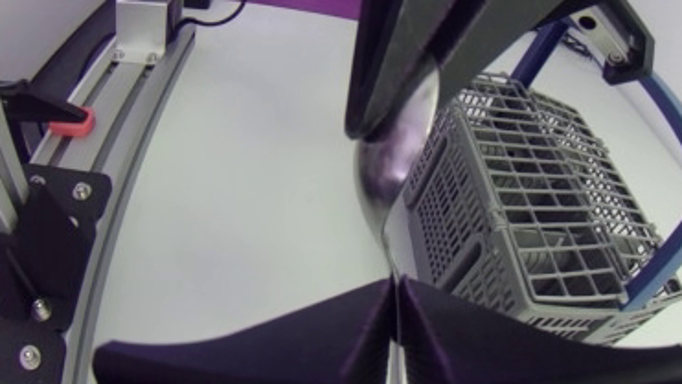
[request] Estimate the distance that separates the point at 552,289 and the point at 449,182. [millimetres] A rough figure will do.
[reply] 119 mm.
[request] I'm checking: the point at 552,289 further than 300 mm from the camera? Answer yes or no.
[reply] No.
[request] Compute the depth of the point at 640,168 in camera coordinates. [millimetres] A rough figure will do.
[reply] 571 mm.
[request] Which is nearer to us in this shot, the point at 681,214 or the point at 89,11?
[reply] The point at 681,214.
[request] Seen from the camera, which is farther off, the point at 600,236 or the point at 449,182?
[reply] The point at 449,182.
